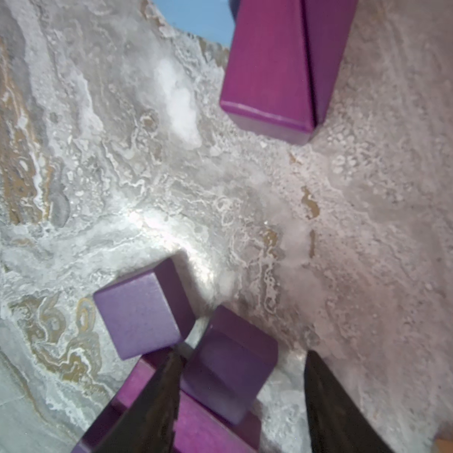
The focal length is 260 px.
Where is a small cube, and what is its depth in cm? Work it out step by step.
Pixel: (144, 305)
Endpoints: (107, 329), (186, 295)
Size in pixels = √((186 − 107)² + (329 − 295)²) = 86 px
Actual size ≈ 3.4 cm
Depth = focal length × actual size ÷ size in pixels = 260 × 3.4 ÷ 86 = 10.3 cm
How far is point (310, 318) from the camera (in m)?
0.104
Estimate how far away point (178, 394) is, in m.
0.092
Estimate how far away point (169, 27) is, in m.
0.096
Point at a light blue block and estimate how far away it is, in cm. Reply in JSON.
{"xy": [204, 17], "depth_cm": 7.8}
